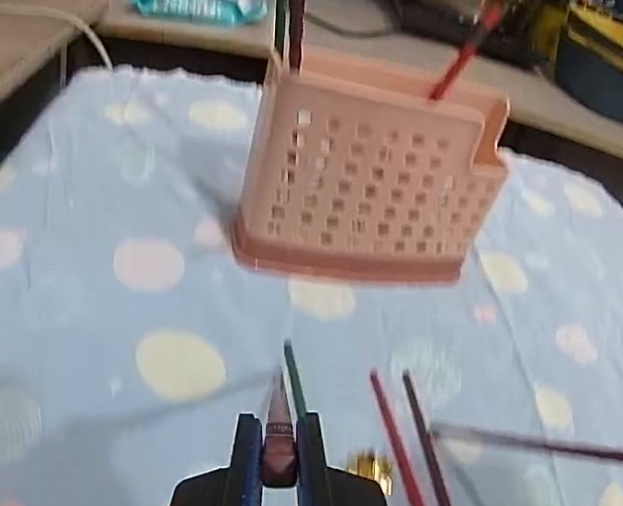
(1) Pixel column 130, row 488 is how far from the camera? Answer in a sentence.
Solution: From the look of it, pixel column 130, row 488 is 25.9 centimetres from the camera.
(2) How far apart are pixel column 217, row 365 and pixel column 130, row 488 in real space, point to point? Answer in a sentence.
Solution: Going straight from pixel column 217, row 365 to pixel column 130, row 488 covers 9.7 centimetres.
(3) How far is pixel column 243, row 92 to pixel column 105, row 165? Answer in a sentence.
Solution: Measured in 3D, the distance from pixel column 243, row 92 to pixel column 105, row 165 is 22.5 centimetres.
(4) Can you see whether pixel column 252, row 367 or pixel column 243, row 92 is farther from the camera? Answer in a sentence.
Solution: From the camera's viewpoint, the farther of pixel column 252, row 367 and pixel column 243, row 92 is pixel column 243, row 92.
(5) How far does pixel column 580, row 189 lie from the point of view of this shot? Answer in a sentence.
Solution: The distance from the camera to pixel column 580, row 189 comes out to 68.3 centimetres.
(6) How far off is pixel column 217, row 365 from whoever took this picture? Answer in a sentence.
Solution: Pixel column 217, row 365 sits 33.3 centimetres from the camera.
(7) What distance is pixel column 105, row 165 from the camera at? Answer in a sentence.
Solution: Pixel column 105, row 165 lies at roughly 45.7 centimetres from the camera.
